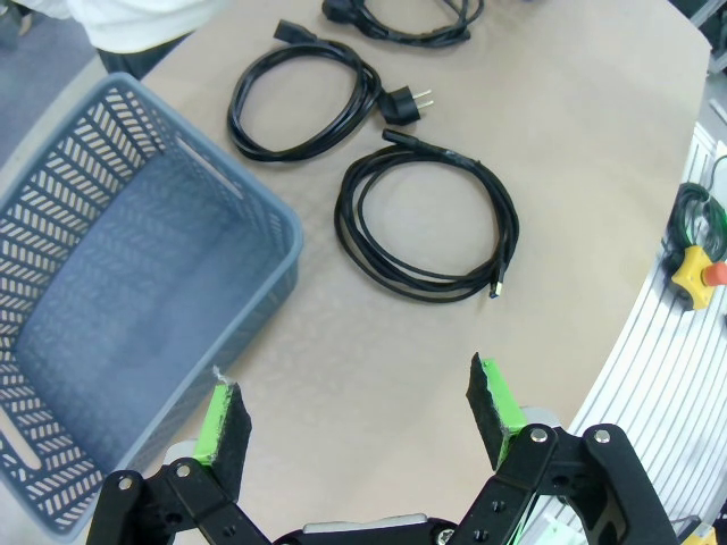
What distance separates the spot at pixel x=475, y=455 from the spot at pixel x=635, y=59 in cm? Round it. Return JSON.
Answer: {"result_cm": 59}
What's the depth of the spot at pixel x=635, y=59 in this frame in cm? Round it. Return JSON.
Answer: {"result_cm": 46}
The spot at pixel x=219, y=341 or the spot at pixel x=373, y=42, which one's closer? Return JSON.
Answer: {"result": "spot at pixel x=219, y=341"}
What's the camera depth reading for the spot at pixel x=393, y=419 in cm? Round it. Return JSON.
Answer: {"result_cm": 35}
